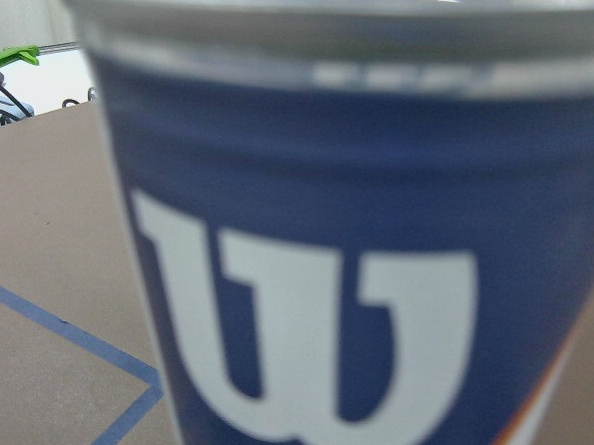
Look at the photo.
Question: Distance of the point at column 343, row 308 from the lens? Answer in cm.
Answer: Approx. 16.2 centimetres

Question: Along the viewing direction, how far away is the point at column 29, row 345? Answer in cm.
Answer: Approx. 27.0 centimetres

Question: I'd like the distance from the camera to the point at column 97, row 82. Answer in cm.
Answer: Approx. 26.8 centimetres

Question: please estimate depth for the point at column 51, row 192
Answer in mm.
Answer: Approx. 420 millimetres

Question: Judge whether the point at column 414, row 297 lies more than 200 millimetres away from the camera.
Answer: No

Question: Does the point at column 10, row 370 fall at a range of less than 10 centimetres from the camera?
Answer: No

